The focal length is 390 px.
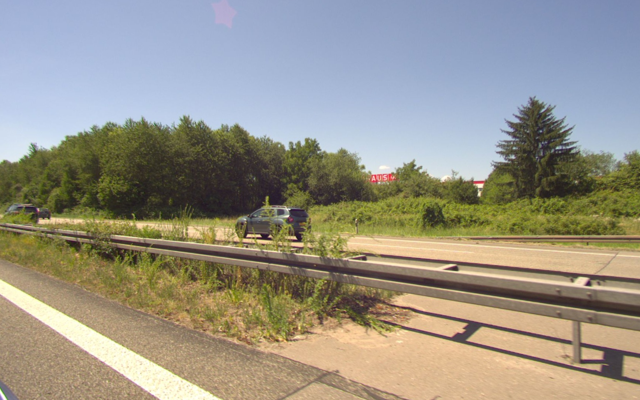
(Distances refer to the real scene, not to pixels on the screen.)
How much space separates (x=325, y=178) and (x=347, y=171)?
631cm

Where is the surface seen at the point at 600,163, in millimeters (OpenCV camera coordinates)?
(39283, -4930, 55692)

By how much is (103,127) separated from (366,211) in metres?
55.9

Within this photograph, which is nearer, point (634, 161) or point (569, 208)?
point (569, 208)

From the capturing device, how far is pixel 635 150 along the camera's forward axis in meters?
51.9

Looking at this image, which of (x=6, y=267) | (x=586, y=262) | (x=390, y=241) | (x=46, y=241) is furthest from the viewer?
(x=390, y=241)

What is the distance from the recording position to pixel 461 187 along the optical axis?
63.6 metres

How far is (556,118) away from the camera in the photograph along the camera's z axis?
165 ft

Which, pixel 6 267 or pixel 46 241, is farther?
pixel 46 241

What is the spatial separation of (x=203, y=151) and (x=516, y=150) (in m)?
51.5

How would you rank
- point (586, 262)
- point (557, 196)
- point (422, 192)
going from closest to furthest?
1. point (586, 262)
2. point (557, 196)
3. point (422, 192)

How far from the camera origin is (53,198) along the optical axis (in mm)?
76721

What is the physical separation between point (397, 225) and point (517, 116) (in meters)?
31.6

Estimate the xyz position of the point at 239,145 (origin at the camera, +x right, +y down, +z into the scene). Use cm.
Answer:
(-1548, -1008, 7413)

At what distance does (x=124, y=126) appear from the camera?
6468 cm

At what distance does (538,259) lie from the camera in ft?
41.5

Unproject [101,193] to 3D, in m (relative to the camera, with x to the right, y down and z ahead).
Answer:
(-35.29, -1.01, 61.73)

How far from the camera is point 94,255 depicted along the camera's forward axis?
34.2 feet

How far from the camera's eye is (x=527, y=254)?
14337mm

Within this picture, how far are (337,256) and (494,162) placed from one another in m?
50.0

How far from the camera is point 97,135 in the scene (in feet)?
246

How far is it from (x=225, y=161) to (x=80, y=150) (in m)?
28.4

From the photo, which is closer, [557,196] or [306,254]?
[306,254]
